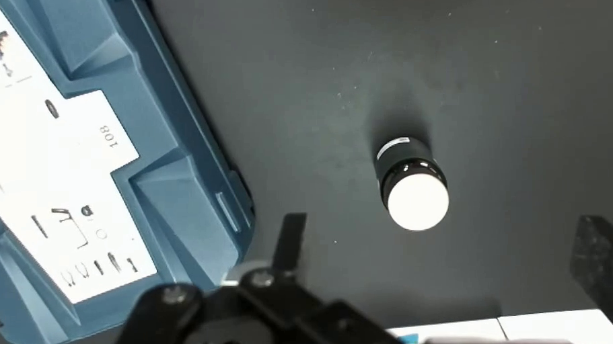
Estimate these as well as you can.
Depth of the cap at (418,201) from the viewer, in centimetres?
42.7 centimetres or so.
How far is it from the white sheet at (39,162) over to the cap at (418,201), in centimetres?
That's roughly 34.5 centimetres.
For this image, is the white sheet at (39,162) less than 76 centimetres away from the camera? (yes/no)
Yes
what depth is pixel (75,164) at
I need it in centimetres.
47.0 centimetres, roughly.
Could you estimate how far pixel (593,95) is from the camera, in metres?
Roughly 0.502 metres from the viewpoint.
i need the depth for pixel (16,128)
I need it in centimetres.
Around 46.3 centimetres.
